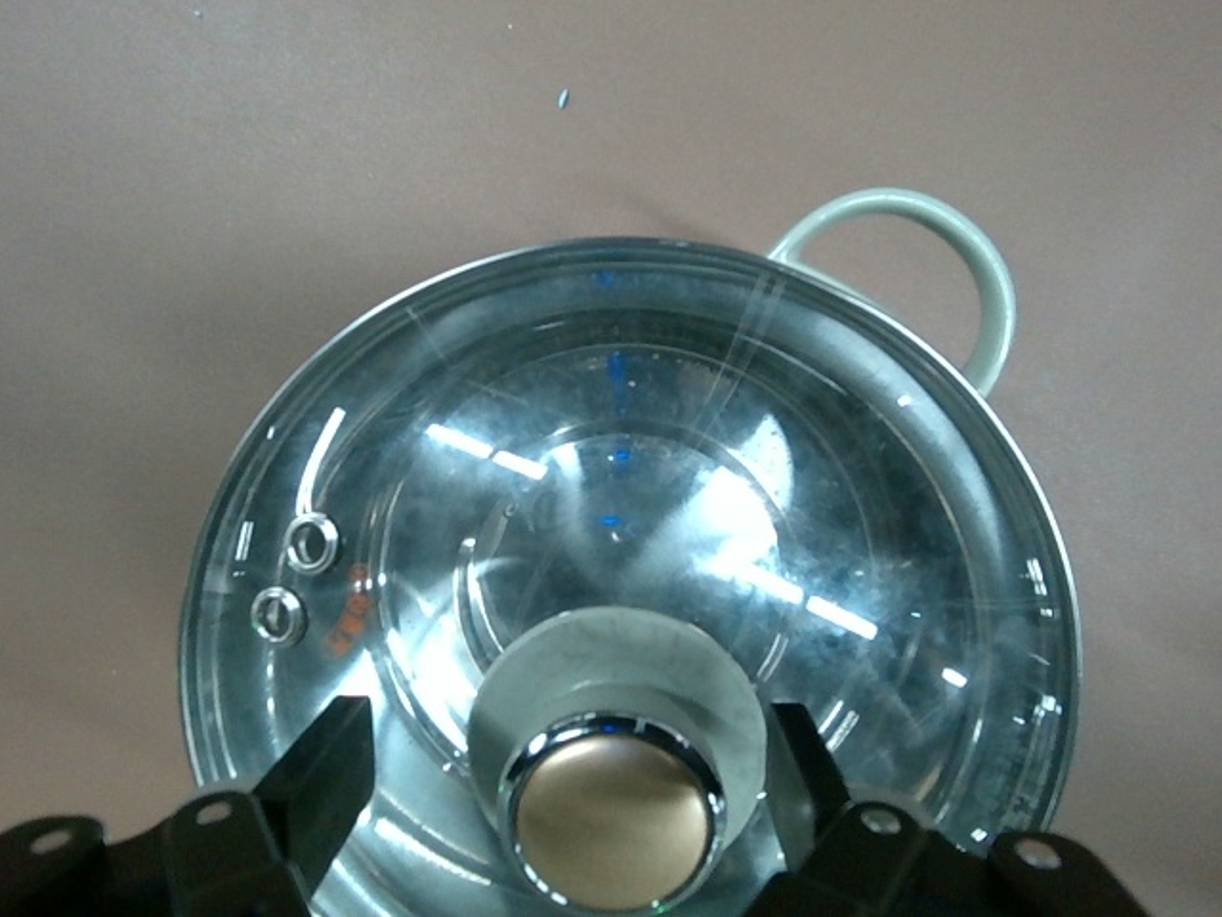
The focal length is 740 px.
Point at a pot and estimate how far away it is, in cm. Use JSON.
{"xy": [631, 574], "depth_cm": 21.6}
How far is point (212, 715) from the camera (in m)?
0.200
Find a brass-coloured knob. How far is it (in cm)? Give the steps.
Location: (615, 799)
Edge pixels: (524, 781), (702, 864)
Size in the image = sqrt((702 - 524)^2 + (864 - 781)^2) = 196 px
True size ≈ 3.7 cm
Distance from the camera = focal length * true size / size in the image = 740 * 3.7 / 196 = 14.0 cm
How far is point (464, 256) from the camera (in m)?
0.313
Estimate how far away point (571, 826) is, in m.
0.140
